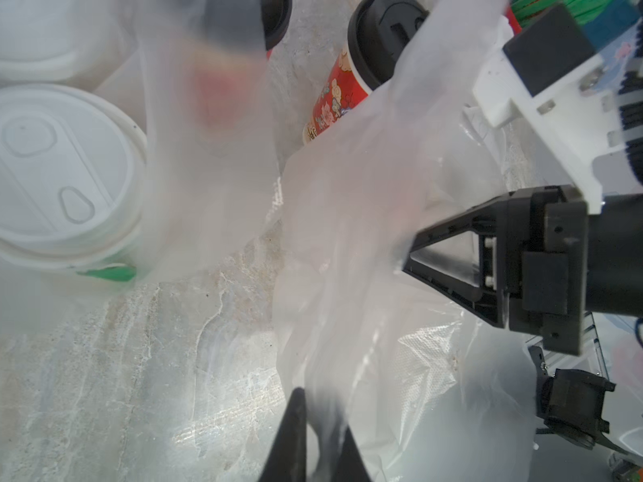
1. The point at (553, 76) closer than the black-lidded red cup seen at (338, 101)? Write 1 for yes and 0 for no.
1
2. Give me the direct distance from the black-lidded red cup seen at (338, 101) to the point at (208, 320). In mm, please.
roughly 263 mm
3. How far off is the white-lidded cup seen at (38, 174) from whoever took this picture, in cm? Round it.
12 cm, roughly.
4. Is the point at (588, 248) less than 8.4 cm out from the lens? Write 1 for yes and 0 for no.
0
